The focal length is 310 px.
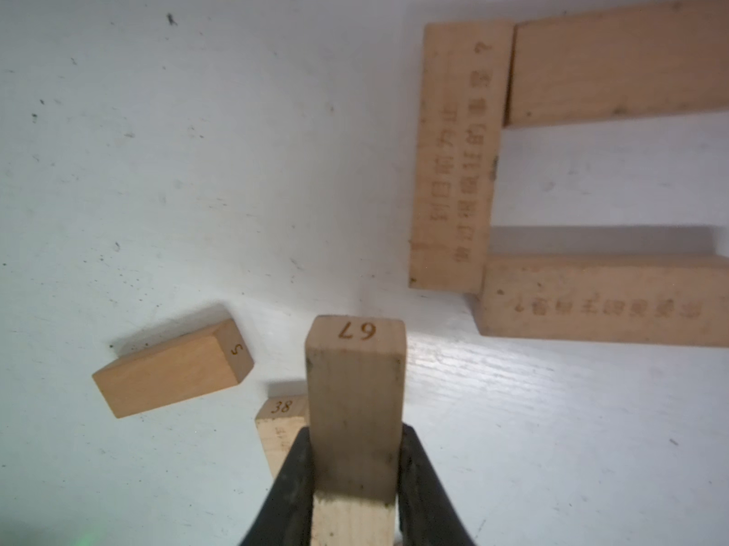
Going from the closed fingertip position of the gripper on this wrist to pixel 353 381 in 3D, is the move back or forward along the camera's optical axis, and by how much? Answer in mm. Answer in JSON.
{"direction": "back", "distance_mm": 18}

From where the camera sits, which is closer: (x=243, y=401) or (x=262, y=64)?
(x=262, y=64)

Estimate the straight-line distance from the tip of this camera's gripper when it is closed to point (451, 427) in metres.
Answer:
0.056

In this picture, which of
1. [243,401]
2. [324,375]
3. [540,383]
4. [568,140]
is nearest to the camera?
[324,375]

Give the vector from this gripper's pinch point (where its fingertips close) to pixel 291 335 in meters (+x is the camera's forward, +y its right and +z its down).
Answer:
(0.039, -0.031, -0.023)

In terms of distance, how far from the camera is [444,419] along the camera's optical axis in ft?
0.437

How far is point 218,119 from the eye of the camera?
0.114m

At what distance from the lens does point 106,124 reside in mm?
122

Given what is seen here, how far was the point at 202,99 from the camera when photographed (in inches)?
4.46

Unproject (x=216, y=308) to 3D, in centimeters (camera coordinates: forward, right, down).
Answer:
(13.8, -6.7, 1.5)

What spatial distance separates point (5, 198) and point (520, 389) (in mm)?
245

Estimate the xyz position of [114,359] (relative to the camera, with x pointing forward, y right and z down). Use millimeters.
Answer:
(156, -130, 42)

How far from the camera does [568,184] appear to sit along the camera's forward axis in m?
0.103

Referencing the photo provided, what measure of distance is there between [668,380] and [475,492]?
0.286ft

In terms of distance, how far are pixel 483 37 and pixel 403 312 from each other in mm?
87

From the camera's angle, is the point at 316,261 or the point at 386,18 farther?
the point at 316,261

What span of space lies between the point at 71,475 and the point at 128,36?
238mm

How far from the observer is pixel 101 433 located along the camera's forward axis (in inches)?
6.85

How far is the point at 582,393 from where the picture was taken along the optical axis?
120mm

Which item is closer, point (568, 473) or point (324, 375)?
point (324, 375)

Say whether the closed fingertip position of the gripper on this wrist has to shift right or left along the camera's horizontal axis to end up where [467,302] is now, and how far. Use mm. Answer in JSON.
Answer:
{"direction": "right", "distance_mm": 41}

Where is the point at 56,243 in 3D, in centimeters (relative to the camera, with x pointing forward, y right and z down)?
(14.3, -14.7, -1.3)

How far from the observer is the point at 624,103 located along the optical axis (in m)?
0.085

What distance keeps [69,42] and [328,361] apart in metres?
0.154

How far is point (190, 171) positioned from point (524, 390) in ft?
0.517

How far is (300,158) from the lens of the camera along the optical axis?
11.3 cm

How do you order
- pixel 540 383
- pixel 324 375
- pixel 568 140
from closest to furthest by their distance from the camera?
pixel 324 375, pixel 568 140, pixel 540 383
